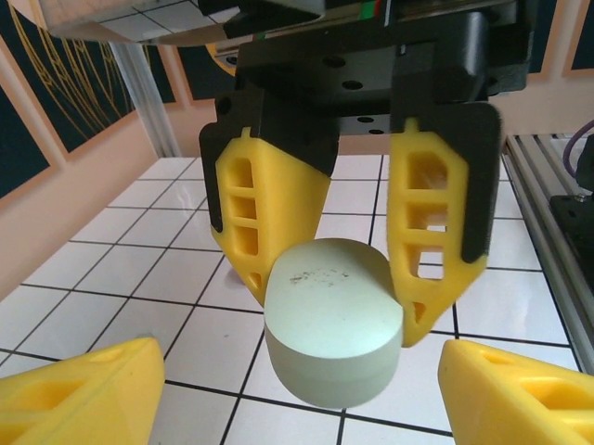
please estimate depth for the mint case 0.097 m
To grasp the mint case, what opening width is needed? 0.037 m
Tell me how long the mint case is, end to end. 0.053 m
